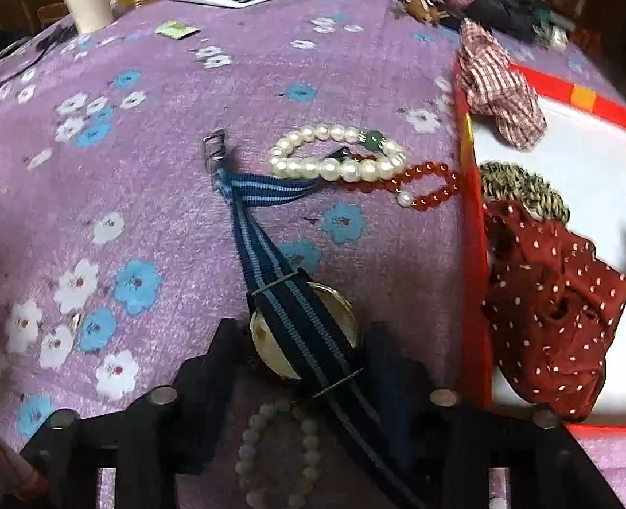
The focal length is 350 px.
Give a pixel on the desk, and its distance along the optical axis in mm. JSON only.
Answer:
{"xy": [169, 84], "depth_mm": 230}

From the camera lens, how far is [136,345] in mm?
122

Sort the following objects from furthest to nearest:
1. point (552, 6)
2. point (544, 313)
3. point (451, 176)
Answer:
1. point (552, 6)
2. point (451, 176)
3. point (544, 313)

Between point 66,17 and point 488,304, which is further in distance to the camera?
point 66,17

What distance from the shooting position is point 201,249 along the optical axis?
0.489ft

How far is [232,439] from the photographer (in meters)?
0.11

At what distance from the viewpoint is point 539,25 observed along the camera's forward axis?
327mm

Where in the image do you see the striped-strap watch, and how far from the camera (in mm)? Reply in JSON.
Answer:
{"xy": [303, 330], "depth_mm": 115}

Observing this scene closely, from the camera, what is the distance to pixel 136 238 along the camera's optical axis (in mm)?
151

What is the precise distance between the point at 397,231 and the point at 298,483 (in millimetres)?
113

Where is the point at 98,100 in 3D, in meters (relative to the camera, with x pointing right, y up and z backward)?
(-0.169, 0.120, -0.221)

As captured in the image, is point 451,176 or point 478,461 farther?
point 451,176

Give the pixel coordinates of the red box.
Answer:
[469, 186]

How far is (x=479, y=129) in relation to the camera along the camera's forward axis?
0.653 feet

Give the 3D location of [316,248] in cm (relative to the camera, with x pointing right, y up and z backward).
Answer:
(0.1, 0.3, -15.1)

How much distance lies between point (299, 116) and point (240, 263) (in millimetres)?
111

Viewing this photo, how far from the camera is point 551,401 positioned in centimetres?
8.2

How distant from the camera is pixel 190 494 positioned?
0.305ft

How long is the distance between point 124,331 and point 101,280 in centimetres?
3.0

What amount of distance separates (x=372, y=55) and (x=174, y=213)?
219 millimetres
